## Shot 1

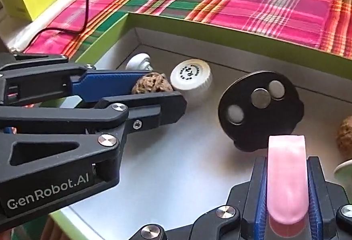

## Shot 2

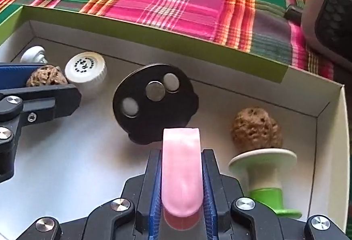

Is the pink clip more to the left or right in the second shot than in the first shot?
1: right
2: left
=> 2
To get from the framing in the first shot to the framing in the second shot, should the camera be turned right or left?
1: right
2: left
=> 1
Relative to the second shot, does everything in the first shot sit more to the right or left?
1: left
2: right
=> 2
